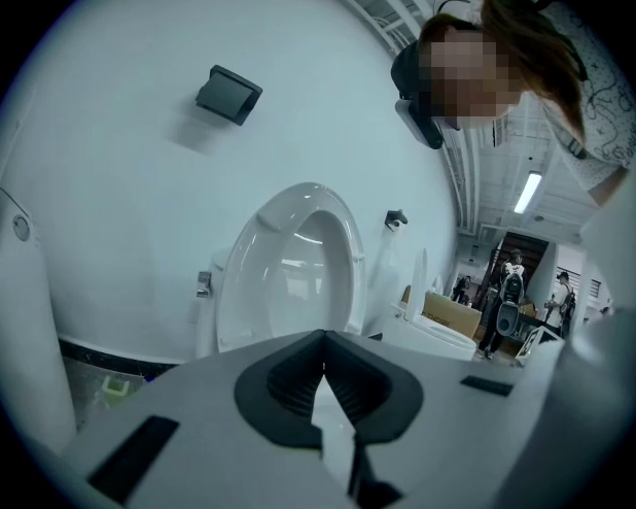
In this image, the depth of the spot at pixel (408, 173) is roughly 109.5cm.
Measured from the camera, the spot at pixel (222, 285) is 20.5cm away.
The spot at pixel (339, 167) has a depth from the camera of 67.9cm.
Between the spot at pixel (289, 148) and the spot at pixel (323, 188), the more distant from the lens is the spot at pixel (289, 148).
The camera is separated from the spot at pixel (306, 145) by 55.7cm.
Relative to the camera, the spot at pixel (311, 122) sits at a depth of 54.0cm.
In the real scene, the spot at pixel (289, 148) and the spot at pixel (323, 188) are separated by 34.1cm, point to point.
